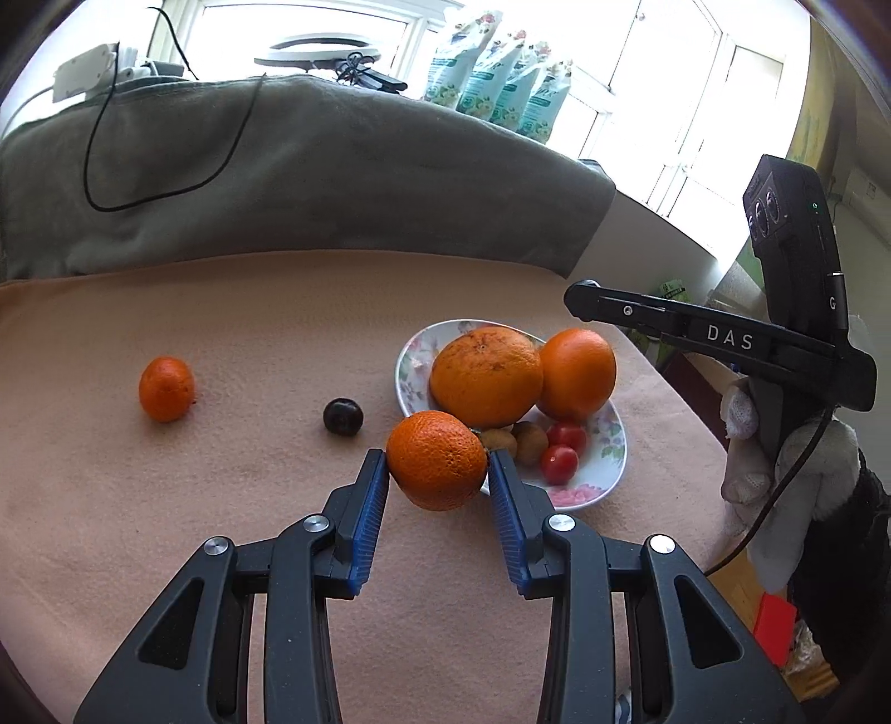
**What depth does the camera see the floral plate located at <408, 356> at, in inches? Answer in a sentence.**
The distance between the lens and the floral plate located at <408, 356> is 9.2 in.

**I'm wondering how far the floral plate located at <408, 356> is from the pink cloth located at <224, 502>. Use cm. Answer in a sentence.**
The estimated distance from the floral plate located at <408, 356> to the pink cloth located at <224, 502> is 15.0 cm.

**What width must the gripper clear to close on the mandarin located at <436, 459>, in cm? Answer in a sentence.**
The mandarin located at <436, 459> has a width of 3.0 cm.

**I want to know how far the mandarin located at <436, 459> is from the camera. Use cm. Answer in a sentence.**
The camera sees the mandarin located at <436, 459> at a depth of 10.2 cm.

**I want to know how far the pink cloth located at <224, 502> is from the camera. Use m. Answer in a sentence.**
The pink cloth located at <224, 502> lies at roughly 0.147 m from the camera.

